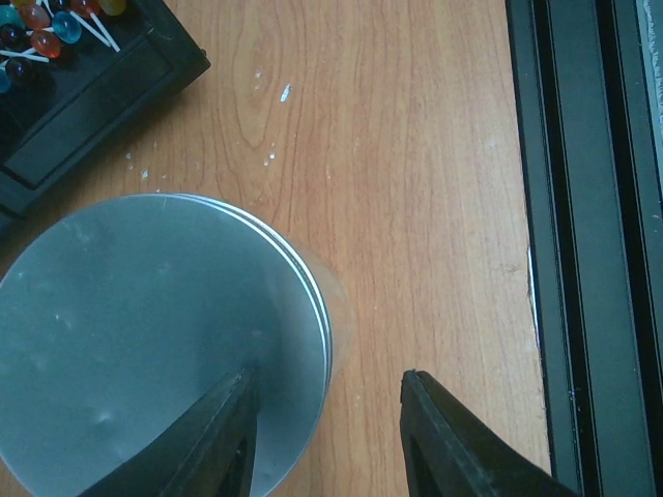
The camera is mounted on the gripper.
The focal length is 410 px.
What's the camera's distance to the black rail at (580, 260)? Use m. Return JSON.
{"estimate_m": 0.186}
What distance separates point (36, 444) from the camera? Use m. Return JSON.
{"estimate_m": 0.101}
How far does the silver screw lid at (146, 331) lie from the point of view of this shot? Use m. Return JSON.
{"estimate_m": 0.101}
Tell me the distance between the black rail at (580, 260) and point (36, 444). Use m. Return JSON.
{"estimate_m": 0.214}
Is point (318, 398) nearer to the camera than point (546, 130), or the other way round? Return JSON.
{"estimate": "point (318, 398)"}
